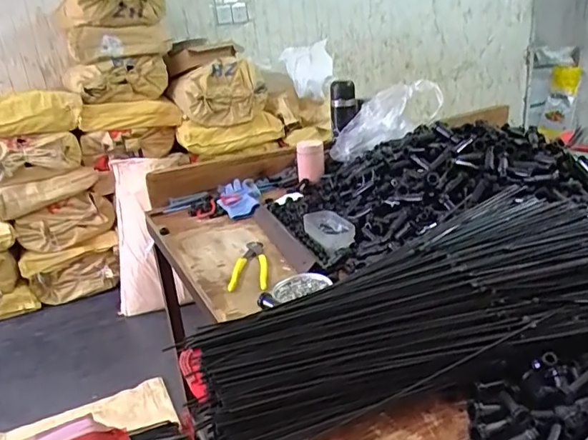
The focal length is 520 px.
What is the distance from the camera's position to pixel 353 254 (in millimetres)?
853

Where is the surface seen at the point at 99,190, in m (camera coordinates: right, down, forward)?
(-0.810, -0.124, 2.154)

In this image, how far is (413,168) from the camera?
99.4cm

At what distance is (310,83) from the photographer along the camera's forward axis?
219.4 cm

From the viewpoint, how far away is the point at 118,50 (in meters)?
2.184

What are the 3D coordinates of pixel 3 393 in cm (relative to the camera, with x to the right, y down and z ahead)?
(-98.4, 58.8, 175.1)

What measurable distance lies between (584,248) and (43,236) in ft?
6.792

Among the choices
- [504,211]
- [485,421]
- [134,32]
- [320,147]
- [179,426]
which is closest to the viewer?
[485,421]

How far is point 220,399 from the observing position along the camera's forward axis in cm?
49.9

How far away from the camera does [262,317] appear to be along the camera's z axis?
0.554 m

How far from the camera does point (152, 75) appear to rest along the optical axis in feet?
7.365

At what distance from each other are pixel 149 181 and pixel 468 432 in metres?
0.895

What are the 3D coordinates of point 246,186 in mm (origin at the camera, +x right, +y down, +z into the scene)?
(-107, -75, 1164)

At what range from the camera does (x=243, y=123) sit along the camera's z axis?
217.4 cm

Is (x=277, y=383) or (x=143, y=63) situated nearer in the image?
(x=277, y=383)

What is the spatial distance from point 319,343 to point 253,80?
5.937 ft

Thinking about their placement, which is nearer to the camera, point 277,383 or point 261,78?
point 277,383

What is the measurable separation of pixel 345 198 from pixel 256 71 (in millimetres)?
1295

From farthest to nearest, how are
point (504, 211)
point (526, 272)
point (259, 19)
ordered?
point (259, 19)
point (504, 211)
point (526, 272)

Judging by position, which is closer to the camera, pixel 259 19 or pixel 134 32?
pixel 134 32

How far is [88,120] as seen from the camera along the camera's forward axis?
2.180 meters

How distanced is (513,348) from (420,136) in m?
0.585

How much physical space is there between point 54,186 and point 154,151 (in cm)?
45.1
